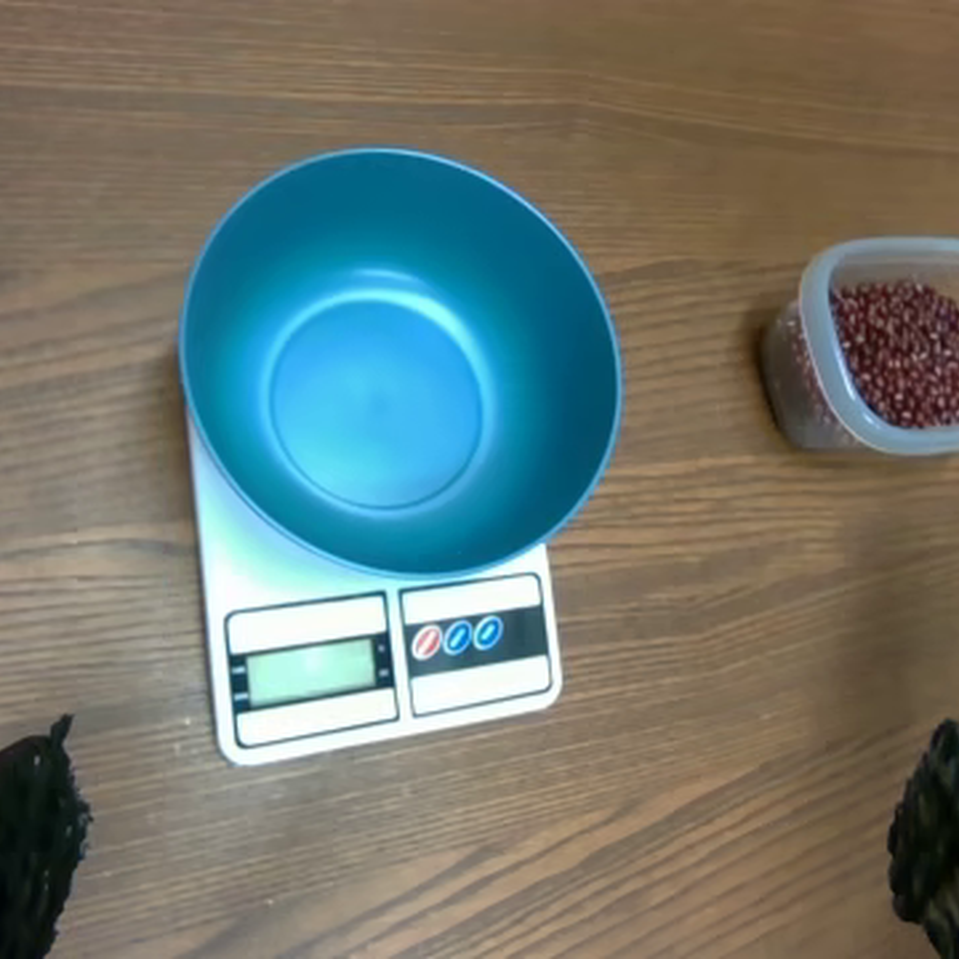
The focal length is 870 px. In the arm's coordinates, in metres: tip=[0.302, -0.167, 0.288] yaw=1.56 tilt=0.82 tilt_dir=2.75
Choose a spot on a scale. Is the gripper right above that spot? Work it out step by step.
Scale: pixel (358, 656)
Spot straight below the gripper: (239, 747)
Gap right in the image ≈ 0.045 m
Gap up in the image ≈ 0.037 m
Image right, in the arm's axes = (cos(yaw), sin(yaw)) = (cos(1.56), sin(1.56)) = (0.011, 1.000)
Image up, in the arm's axes = (-sin(yaw), cos(yaw)) = (-1.000, 0.011)
Move = gap right · image right + gap up · image up = 0.045 · (0.011, 1.000) + 0.037 · (-1.000, 0.011) = (-0.037, 0.045) m
New position = tip + move = (0.302, -0.167) + (-0.037, 0.045) = (0.265, -0.122) m
Length of the move = √((-0.037)² + 0.045²) = 0.058 m
Lined up (within 0.02 m)? 0.058 ≥ 0.02, so no
